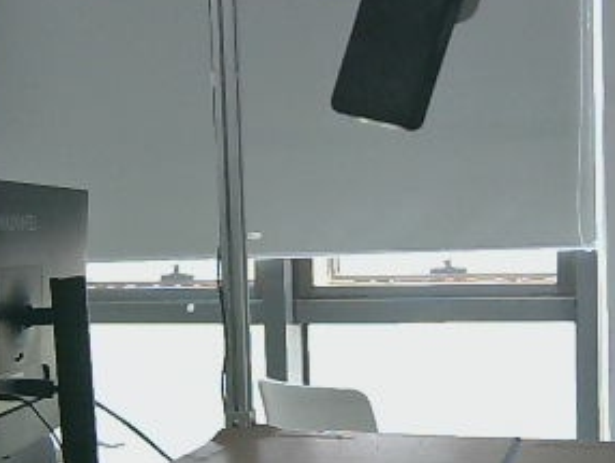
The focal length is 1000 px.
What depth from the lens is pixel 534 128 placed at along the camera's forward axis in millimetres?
2477

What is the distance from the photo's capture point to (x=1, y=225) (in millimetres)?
1141

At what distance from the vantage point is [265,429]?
135.7 centimetres

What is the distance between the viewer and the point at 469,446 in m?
1.22

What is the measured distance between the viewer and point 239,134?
4.593 ft

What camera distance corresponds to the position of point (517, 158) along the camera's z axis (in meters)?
2.49

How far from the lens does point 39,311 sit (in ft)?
3.93

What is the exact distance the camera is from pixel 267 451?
4.072 feet

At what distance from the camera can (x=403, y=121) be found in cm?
20.4
